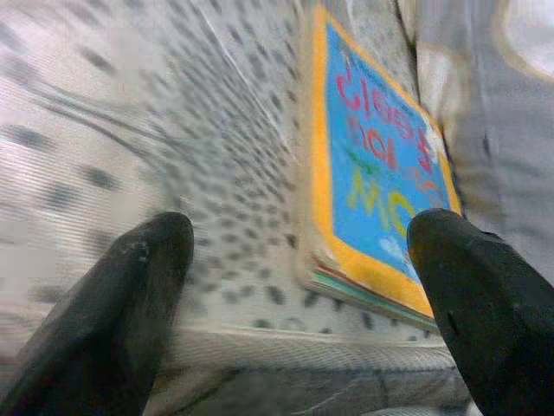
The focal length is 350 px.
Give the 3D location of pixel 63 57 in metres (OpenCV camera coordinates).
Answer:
(-0.062, -0.043, 0.103)

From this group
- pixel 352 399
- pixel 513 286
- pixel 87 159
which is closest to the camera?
pixel 513 286

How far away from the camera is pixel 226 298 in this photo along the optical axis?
4.37 inches

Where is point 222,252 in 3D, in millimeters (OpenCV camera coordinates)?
(-18, 15, 116)

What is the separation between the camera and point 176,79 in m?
0.128

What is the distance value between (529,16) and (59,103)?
0.308 meters

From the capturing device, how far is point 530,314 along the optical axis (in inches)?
2.26

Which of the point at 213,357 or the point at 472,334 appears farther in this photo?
the point at 213,357

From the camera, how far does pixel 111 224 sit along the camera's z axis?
0.309 feet

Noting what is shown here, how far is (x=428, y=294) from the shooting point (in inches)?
3.72

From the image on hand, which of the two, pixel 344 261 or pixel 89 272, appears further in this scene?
pixel 344 261

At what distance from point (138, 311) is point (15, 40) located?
8.4 cm

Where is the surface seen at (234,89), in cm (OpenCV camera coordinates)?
(-1.8, -4.8, 14.7)

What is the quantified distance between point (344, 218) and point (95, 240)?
103 mm

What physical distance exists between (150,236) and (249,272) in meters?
0.047

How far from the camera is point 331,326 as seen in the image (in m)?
0.136

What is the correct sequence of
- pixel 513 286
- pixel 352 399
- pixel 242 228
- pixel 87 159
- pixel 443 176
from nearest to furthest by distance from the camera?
pixel 513 286 → pixel 87 159 → pixel 242 228 → pixel 352 399 → pixel 443 176

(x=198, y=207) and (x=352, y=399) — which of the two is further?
(x=352, y=399)

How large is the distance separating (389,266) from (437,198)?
0.101m

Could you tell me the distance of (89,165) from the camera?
3.80 inches

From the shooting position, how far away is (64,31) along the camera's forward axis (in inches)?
4.18

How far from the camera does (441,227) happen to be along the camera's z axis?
0.086 m

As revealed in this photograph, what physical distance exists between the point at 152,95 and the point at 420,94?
0.269 meters
